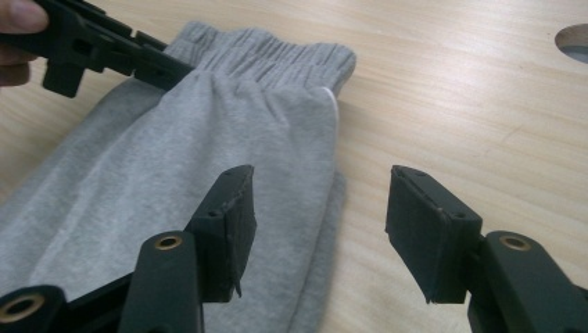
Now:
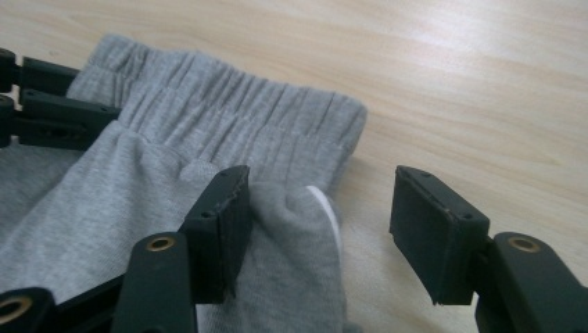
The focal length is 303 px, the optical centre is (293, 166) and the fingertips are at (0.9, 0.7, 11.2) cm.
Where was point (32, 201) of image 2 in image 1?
[131, 121]
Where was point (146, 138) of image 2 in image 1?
[217, 74]
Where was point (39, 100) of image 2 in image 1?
[150, 48]
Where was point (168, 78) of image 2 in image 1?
[235, 42]
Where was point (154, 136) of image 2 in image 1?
[223, 72]
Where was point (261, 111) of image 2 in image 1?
[290, 59]
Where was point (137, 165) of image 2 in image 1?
[212, 88]
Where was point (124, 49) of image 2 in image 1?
[202, 29]
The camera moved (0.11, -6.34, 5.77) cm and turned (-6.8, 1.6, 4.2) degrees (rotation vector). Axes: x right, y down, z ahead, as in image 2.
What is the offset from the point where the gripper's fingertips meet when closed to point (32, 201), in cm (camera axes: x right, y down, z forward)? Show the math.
In image 1: (131, 121)
Lens distortion: small
Corrected for the turn = (131, 121) rotated by (6.8, -1.6, -4.2) degrees = (112, 95)
Parallax in y = 95 - 201 = -106 px
Pixels from centre = 95 - 166 = -71 px
Depth = (focal length * move down - pixels from centre * move ahead) / parallax = (303 * (-6.34) - (-71) * 5.77) / (-106) = (-1921.02 - (-409.67)) / (-106) = -1511.35 / (-106) = 14.3 cm
Right of the camera ≈ -12.5 cm
Down from the camera ≈ 1.7 cm
From the fingertips = (right, down, depth) - fingertips = (-12.5, 1.7, 14.3) - (0.9, 0.7, 11.2) = (-13.4, 1.0, 3.1) cm
Between the fingers? no
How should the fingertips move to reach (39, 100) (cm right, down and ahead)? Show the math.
In image 1: (150, 48)
Lens distortion: small
Corrected for the turn = (150, 48) rotated by (6.8, -1.6, -4.2) degrees = (121, 14)
Parallax in y = 14 - 100 = -86 px
Pixels from centre = 14 - 166 = -152 px
Depth = (focal length * move down - pixels from centre * move ahead) / parallax = (303 * (-6.34) - (-152) * 5.77) / (-86) = (-1921.02 - (-877.04)) / (-86) = -1043.98 / (-86) = 12.1 cm
Right of the camera ≈ -10.3 cm
Down from the camera ≈ -2.7 cm
From the fingertips = (right, down, depth) - fingertips = (-10.3, -2.7, 12.1) - (0.9, 0.7, 11.2) = (-11.2, -3.4, 0.9) cm
Between the fingers? no
